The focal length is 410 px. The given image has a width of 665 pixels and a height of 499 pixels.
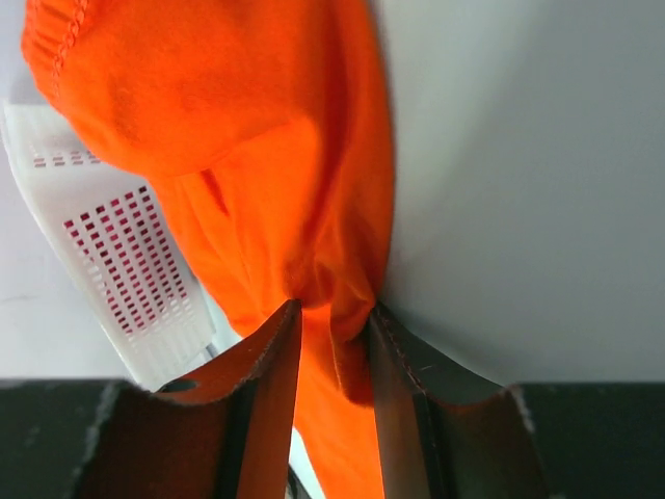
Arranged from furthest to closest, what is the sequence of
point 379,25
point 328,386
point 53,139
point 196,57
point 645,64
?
point 53,139 → point 328,386 → point 196,57 → point 379,25 → point 645,64

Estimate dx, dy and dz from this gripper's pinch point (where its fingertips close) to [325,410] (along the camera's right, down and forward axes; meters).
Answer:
(-0.002, 0.059, 0.043)

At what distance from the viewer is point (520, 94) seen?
8.7 cm

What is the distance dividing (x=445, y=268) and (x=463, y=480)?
0.081 metres

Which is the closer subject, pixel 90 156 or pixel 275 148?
pixel 275 148

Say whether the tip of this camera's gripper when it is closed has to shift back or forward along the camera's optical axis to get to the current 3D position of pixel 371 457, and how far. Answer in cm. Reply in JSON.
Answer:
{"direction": "forward", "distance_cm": 3.5}

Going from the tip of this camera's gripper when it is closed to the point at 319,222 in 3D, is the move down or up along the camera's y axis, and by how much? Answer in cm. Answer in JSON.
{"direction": "up", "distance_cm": 2.6}

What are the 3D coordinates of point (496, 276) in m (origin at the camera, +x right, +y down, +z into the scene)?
(0.044, 0.007, 0.111)

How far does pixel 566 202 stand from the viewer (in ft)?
0.286

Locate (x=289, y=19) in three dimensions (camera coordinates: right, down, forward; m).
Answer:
(-0.012, -0.066, 0.117)

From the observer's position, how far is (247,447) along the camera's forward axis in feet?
0.218

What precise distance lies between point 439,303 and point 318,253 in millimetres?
45

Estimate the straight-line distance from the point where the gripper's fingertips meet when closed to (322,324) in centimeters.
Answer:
1.6

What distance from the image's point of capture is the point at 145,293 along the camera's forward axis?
43.4cm

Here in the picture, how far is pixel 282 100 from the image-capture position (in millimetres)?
128

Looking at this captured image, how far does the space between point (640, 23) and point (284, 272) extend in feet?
0.414

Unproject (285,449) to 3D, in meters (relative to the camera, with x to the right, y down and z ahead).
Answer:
(-0.012, 0.052, 0.107)

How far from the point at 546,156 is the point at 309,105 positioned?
0.069m

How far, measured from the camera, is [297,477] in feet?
1.617

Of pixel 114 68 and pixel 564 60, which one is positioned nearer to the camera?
pixel 564 60

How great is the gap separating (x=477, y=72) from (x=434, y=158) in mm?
25

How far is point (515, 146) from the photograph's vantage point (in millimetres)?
92

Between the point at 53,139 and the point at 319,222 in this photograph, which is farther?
the point at 53,139

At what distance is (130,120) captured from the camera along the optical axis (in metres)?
0.144

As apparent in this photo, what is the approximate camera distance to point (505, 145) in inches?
3.69

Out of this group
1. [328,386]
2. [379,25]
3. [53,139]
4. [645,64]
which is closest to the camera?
[645,64]

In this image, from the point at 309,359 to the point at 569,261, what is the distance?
0.374ft
